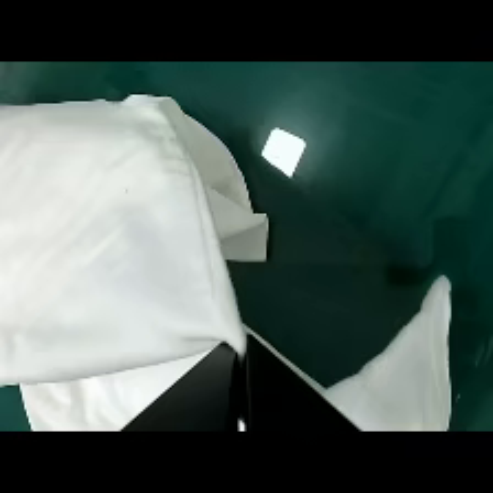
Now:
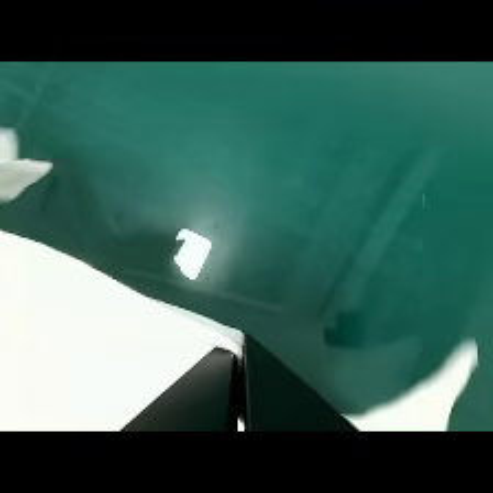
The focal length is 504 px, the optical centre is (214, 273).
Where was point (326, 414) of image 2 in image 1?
on the gripper
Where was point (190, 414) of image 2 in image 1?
on the gripper
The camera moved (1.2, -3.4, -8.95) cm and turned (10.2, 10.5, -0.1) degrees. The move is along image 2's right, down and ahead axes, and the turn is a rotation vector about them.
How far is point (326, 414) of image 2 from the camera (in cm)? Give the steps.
In image 1: it moves with the camera, so can't triangulate
Estimated depth: about 11.1 cm
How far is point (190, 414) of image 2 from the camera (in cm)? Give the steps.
In image 1: it moves with the camera, so can't triangulate
Estimated depth: about 10.9 cm
